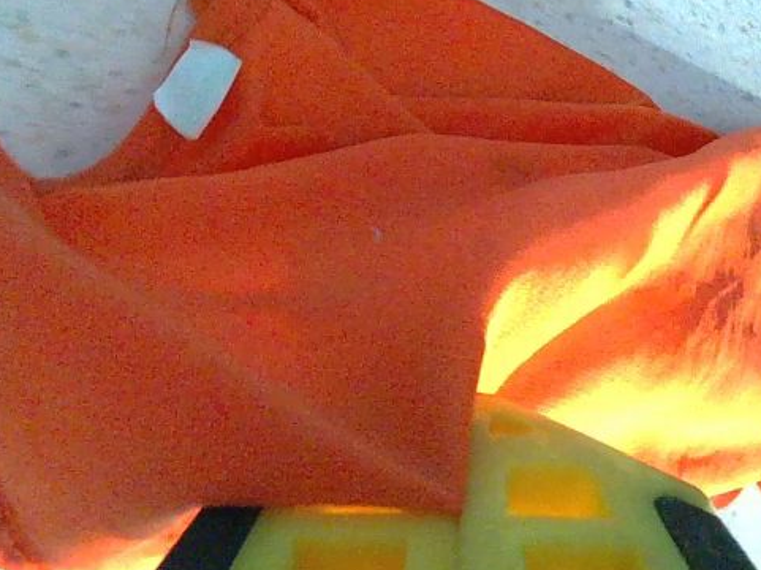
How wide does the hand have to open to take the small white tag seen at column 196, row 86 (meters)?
0.018 meters

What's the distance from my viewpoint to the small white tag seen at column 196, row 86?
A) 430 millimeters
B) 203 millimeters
B

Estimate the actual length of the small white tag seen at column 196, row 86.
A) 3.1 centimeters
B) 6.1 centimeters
A

